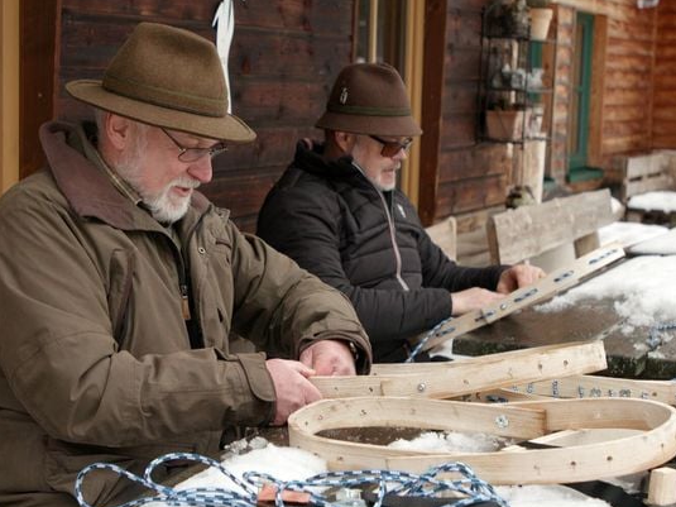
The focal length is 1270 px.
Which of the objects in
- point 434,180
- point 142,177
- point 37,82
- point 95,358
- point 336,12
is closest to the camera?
point 95,358

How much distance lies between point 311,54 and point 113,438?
3015 mm

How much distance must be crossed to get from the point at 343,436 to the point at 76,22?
1.80 metres

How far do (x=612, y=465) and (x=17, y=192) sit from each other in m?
1.28

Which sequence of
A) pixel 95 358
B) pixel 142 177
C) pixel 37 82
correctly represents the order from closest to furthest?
pixel 95 358
pixel 142 177
pixel 37 82

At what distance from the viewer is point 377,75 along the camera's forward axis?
4066 millimetres

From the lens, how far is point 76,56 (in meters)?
3.72

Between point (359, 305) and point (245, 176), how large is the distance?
113 cm

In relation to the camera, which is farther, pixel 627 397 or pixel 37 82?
pixel 37 82

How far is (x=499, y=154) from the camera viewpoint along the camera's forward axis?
7375 millimetres

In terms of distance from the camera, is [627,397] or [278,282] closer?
[627,397]

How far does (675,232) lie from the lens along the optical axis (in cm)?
558

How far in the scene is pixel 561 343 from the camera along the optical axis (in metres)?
3.31

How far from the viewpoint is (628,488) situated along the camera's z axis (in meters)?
2.07

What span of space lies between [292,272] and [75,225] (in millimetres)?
779

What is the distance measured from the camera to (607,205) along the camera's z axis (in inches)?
283

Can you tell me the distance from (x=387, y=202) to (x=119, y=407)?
6.74 ft

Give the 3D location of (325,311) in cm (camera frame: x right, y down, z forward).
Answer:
(-3, 14, 298)

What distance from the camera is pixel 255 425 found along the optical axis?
2435 mm

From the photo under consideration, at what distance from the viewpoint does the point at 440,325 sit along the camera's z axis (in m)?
3.69

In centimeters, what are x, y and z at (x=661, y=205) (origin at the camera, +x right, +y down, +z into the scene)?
(304, -45, 1193)

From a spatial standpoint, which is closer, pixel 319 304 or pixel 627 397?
pixel 627 397

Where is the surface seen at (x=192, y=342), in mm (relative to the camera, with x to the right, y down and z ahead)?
(-319, 194, 2779)
